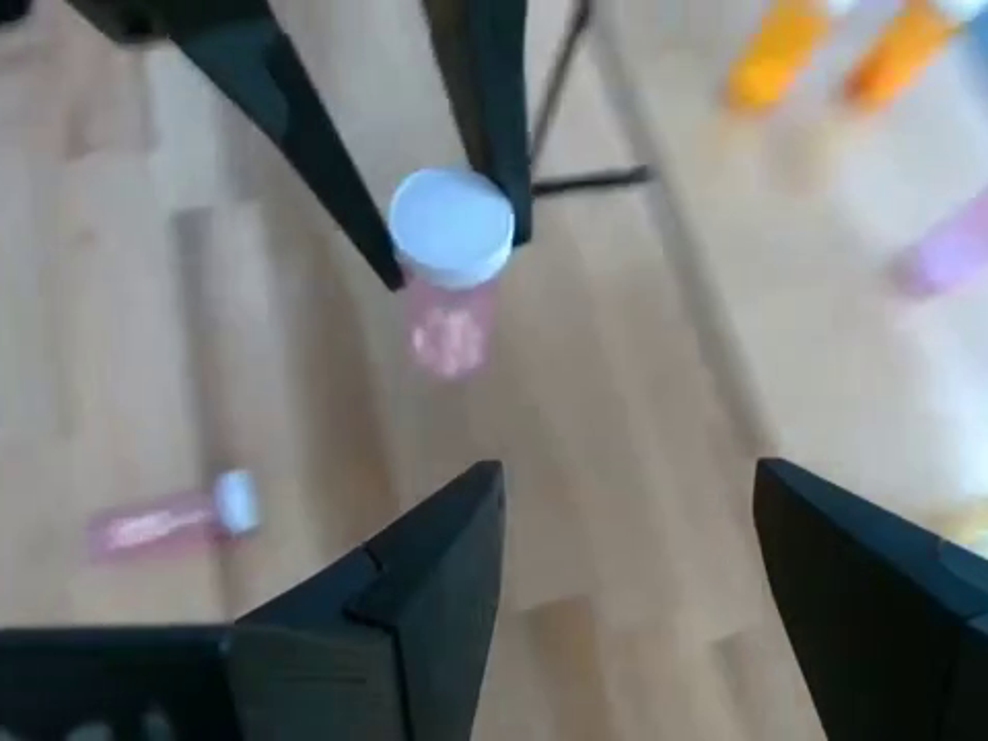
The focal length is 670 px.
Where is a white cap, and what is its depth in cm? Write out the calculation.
Position in the image: (451, 213)
Endpoints: (390, 228), (513, 228)
Size in the image = 513 - 390 = 123 px
Physical size ≈ 2.7 cm
Distance from the camera = focal length · physical size / size in the image = 670 · 2.7 / 123 = 14.7 cm
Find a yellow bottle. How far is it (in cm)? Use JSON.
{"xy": [791, 33], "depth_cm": 25.1}
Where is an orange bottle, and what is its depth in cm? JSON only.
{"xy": [904, 58], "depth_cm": 28.3}
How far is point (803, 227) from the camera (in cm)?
27.1
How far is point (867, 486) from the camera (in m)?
0.236
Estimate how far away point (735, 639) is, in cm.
35.6
